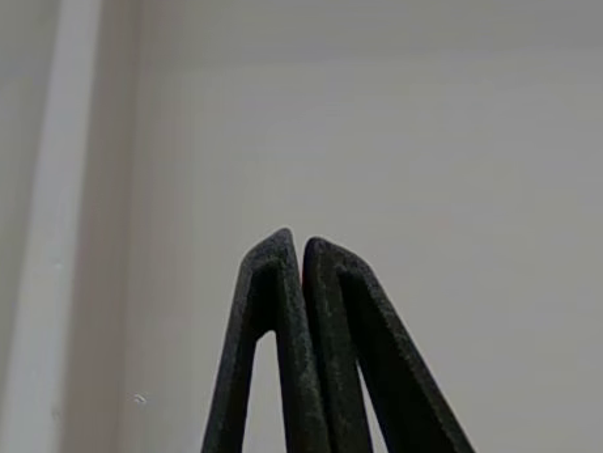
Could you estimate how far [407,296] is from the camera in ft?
0.957

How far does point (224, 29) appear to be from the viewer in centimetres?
37.4

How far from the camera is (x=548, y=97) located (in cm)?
35.0

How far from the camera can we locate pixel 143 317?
286 mm

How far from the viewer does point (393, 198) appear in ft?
1.039

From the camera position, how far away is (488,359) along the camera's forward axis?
10.91 inches

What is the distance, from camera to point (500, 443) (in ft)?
0.852

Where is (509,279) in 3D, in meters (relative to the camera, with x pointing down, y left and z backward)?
(0.019, -0.071, -0.297)

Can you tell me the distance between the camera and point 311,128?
338 millimetres

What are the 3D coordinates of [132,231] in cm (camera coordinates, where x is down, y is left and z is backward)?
(0.2, 6.3, -30.8)

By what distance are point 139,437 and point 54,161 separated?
0.091m

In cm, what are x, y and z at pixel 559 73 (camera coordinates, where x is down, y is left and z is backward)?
(-6.1, -10.4, -35.7)

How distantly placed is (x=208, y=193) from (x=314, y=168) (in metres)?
0.041

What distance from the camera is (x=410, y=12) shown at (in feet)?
1.248

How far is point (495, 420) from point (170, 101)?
0.180 meters

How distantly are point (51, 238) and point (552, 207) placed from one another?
179mm

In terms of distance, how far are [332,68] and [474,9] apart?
0.236 ft

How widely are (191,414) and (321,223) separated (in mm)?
86
